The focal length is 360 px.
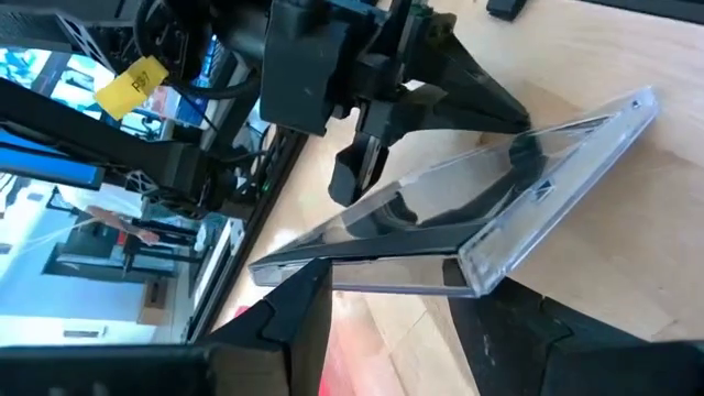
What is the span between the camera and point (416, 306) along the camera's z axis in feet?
0.62

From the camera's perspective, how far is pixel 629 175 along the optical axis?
0.399 ft

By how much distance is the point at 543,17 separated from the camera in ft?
0.52

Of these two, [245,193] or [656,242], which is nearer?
[656,242]

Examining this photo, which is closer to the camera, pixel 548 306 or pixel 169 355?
pixel 169 355

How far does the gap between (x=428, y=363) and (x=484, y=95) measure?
0.13m

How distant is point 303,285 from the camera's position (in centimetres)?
8.3

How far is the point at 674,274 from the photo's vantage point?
0.354 ft

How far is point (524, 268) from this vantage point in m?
0.15

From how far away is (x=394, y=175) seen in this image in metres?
0.24

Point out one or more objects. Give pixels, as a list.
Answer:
- case (462, 209)

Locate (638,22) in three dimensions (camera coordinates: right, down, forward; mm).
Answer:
(103, -65, 128)

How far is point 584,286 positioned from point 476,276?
7.8 centimetres

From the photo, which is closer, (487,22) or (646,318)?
(646,318)

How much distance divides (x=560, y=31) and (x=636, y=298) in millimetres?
111

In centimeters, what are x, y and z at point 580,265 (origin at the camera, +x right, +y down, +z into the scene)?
(8.2, 2.4, 12.9)

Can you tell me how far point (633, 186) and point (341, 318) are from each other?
17.8cm

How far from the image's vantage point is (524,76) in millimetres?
161
